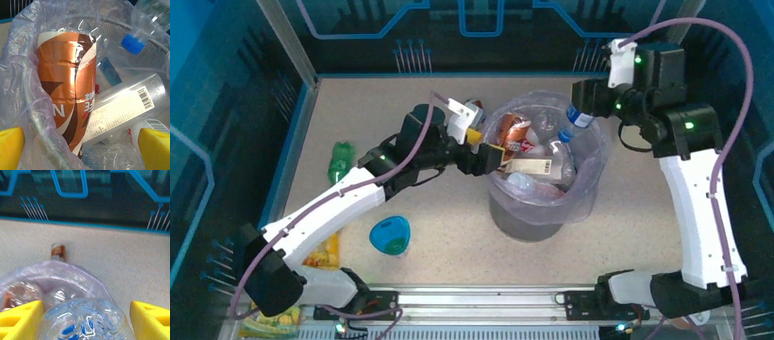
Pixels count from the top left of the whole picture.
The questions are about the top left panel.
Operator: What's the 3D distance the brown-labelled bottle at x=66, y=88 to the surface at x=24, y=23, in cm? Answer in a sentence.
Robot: The actual distance between the brown-labelled bottle at x=66, y=88 and the surface at x=24, y=23 is close to 6.8 cm.
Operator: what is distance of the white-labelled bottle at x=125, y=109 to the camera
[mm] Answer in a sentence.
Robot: The white-labelled bottle at x=125, y=109 lies at roughly 181 mm from the camera.
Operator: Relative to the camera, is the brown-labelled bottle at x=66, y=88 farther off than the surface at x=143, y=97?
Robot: No
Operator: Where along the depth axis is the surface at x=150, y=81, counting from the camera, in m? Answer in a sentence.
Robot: The z-distance from the camera to the surface at x=150, y=81 is 0.191 m.
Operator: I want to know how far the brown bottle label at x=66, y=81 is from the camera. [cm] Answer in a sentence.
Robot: Measured from the camera, the brown bottle label at x=66, y=81 is 11.7 cm away.
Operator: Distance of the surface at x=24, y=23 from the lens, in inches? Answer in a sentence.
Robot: The estimated depth of the surface at x=24, y=23 from the camera is 4.6 in.
